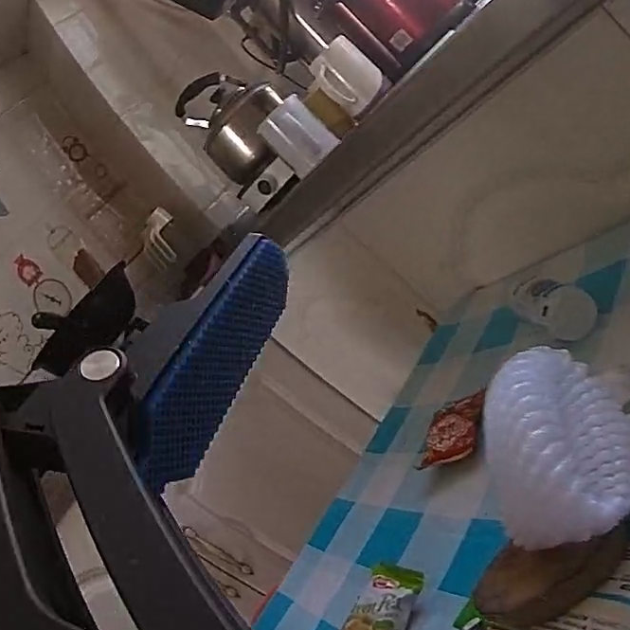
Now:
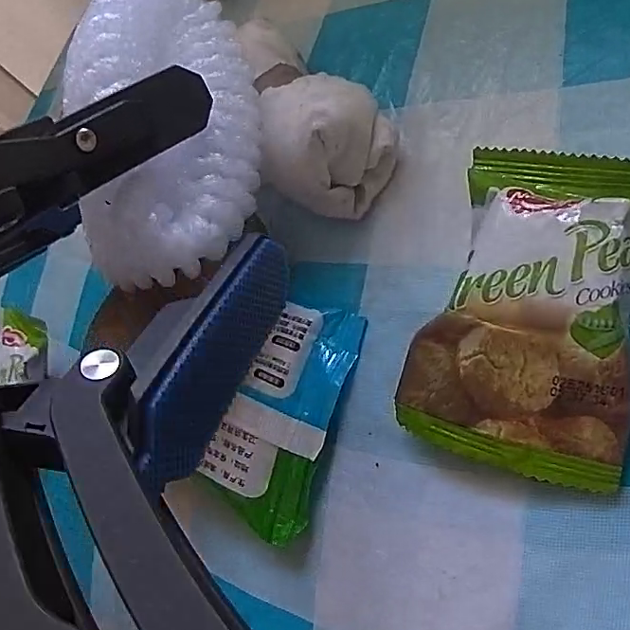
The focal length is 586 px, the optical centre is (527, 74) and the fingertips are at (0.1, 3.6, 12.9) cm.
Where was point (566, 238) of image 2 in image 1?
out of view
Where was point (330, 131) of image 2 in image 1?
out of view
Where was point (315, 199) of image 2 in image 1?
out of view
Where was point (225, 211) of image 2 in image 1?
out of view
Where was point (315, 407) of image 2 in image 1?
out of view
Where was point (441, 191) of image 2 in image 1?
out of view
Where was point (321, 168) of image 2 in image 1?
out of view
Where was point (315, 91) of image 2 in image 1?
out of view
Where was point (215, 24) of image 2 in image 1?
[590, 378]
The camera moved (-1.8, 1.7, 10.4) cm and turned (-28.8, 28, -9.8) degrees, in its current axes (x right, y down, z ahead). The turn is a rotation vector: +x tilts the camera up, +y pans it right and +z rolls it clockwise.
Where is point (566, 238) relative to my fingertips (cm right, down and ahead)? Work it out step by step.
Match in image 1: out of view, so can't triangulate
Depth ≈ 12.9 cm
Right of the camera = (x − centre x) × depth ÷ focal length = (566 − 527) × 12.9 ÷ 586 = 0.9 cm
Down from the camera = (y − centre y) × depth ÷ focal length = (238 − 74) × 12.9 ÷ 586 = 3.6 cm
From the fingertips = (right, down, depth) − fingertips = (0.9, 3.6, 12.9) − (0.1, 3.6, 12.9) = (0.8, 0.0, 0.0) cm
Between the fingers? yes
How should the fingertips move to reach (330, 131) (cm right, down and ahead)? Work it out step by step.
Match in image 1: out of view, so can't triangulate
Depth ≈ 16.3 cm
Right of the camera ≈ -5.7 cm
Down from the camera ≈ 1.6 cm
From the fingertips = (right, down, depth) − fingertips = (-5.7, 1.6, 16.3) − (0.1, 3.6, 12.9) = (-5.8, -2.0, 3.4) cm
Between the fingers? no
